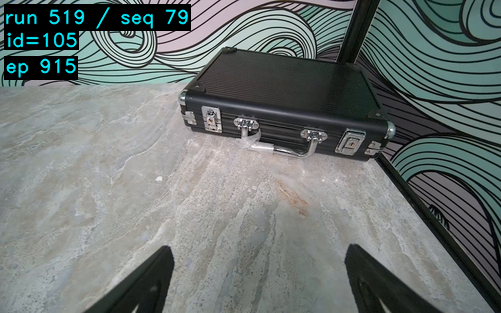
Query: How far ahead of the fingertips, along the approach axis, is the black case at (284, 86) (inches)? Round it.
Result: around 9 inches
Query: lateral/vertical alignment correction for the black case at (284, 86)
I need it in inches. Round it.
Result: 2 inches right, 2 inches up
